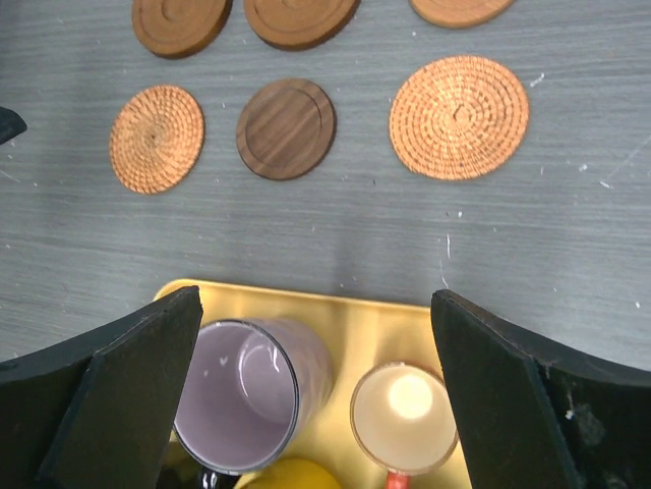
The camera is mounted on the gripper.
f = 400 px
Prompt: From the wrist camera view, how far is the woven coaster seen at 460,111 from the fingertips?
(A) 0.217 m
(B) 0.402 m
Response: A

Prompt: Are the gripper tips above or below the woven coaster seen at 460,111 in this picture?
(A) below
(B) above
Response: A

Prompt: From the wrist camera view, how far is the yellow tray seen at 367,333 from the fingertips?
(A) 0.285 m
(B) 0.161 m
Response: B

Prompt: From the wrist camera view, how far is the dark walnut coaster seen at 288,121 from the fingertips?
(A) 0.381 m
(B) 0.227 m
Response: B

